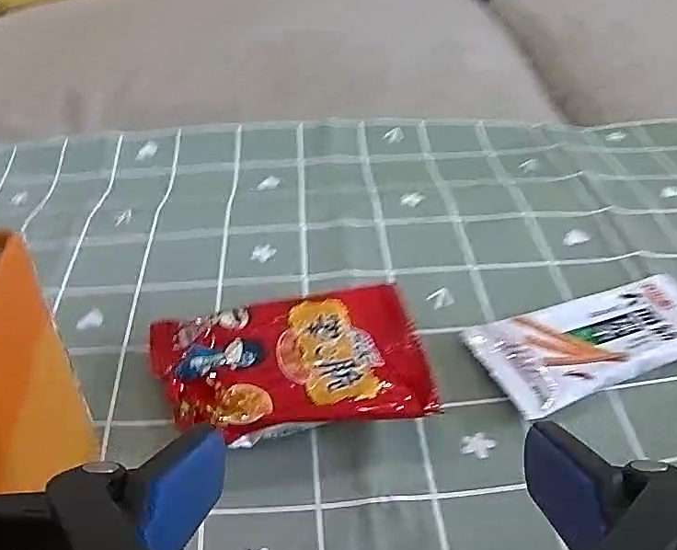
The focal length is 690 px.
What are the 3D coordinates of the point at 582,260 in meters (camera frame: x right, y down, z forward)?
(0.145, -0.008, 0.391)

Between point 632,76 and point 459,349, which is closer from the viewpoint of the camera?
point 459,349

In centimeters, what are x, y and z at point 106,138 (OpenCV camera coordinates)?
(-18.9, -11.0, 52.8)

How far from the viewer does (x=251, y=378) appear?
291mm

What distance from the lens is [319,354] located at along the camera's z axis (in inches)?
11.78

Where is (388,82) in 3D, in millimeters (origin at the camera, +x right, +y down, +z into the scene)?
(43, -170, 588)

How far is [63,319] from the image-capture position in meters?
0.36

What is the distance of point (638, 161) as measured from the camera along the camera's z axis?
0.49 metres

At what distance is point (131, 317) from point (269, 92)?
285 mm

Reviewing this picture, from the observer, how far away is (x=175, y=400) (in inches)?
11.11

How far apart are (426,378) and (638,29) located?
601mm

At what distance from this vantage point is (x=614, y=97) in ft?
1.91

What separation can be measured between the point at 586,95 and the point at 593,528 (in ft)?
1.86

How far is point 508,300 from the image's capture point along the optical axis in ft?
1.20

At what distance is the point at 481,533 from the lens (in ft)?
0.83

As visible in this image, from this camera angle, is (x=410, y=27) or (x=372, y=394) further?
(x=410, y=27)

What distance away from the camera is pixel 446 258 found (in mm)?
394

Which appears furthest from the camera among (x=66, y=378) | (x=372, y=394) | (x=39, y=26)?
(x=39, y=26)

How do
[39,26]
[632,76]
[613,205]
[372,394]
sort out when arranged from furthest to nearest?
[39,26], [632,76], [613,205], [372,394]

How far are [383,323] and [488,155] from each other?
8.94 inches

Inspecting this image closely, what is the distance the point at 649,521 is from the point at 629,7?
0.82 meters

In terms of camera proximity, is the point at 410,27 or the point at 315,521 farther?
the point at 410,27

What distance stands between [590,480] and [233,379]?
0.20 metres
